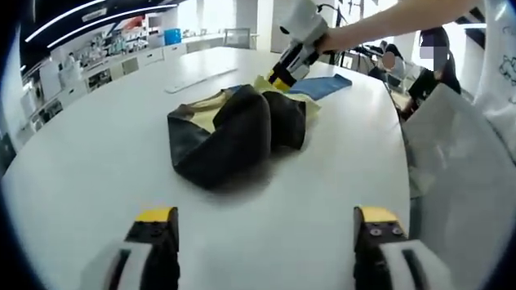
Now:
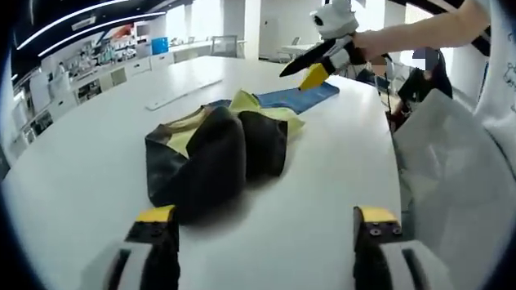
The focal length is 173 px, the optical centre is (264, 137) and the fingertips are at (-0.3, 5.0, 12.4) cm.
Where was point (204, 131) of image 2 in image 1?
[232, 105]
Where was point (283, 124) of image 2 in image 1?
[302, 105]
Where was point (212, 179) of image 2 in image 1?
[238, 148]
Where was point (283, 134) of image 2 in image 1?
[302, 114]
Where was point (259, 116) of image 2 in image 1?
[280, 96]
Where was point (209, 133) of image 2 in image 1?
[237, 107]
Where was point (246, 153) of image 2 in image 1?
[271, 124]
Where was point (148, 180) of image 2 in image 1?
[171, 153]
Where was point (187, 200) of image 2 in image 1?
[211, 168]
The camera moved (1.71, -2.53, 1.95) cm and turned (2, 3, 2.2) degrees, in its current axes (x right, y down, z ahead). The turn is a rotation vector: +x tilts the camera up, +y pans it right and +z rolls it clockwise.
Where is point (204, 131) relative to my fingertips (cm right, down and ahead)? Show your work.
Same point in image 1: (232, 105)
Lens distortion: small
Without the rotation = (232, 105) rotated by (-2, -3, -2.2) degrees = (222, 112)
Parallax in y = 112 - 131 = -19 px
Pixels from centre = 112 - 137 = -25 px
Depth = (focal length × move down - pixels from centre × move ahead) / parallax = (173 × (-2.53) - (-25) × 1.95) / (-19) = (-437.69 - (-48.75)) / (-19) = -388.94 / (-19) = 20.5 cm
Right of the camera ≈ -7.4 cm
Down from the camera ≈ -0.8 cm
From the fingertips = (right, down, depth) - fingertips = (-7.4, -0.8, 20.5) - (-0.3, 5.0, 12.4) = (-7.1, -5.8, 8.1) cm
Between the fingers? no
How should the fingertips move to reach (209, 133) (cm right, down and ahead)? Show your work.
Same point in image 1: (237, 107)
Lens distortion: small
Without the rotation = (237, 107) rotated by (-2, -3, -2.2) degrees = (227, 114)
Parallax in y = 114 - 133 = -19 px
Pixels from centre = 114 - 137 = -23 px
Depth = (focal length × move down - pixels from centre × move ahead) / parallax = (173 × (-2.53) - (-23) × 1.95) / (-19) = (-437.69 - (-44.85)) / (-19) = -392.84 / (-19) = 20.7 cm
Right of the camera ≈ -6.8 cm
Down from the camera ≈ -0.5 cm
From the fingertips = (right, down, depth) - fingertips = (-6.8, -0.5, 20.7) - (-0.3, 5.0, 12.4) = (-6.5, -5.5, 8.3) cm
Between the fingers? no
